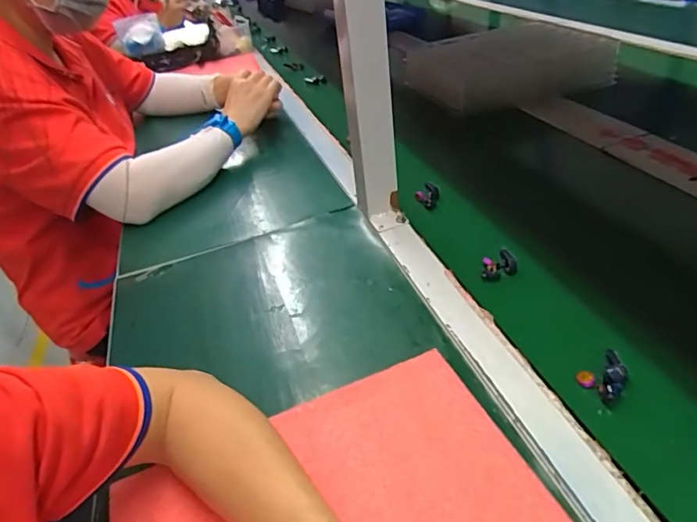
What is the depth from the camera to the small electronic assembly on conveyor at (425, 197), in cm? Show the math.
Opposite edges: (417, 190), (435, 207)
Actual size parallel to the image plane ≈ 3.0 cm
Size in pixels = sqrt((435 - 417)^2 + (207 - 190)^2) = 25 px
Focal length ≈ 500 px
Distance = focal length * actual size / size in pixels = 500 * 3.0 / 25 = 60.0 cm
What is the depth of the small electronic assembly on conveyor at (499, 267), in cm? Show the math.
Opposite edges: (482, 264), (517, 264)
Actual size parallel to the image plane ≈ 3.4 cm
Size in pixels = 517 - 482 = 35 px
Distance = focal length * actual size / size in pixels = 500 * 3.4 / 35 = 48.6 cm
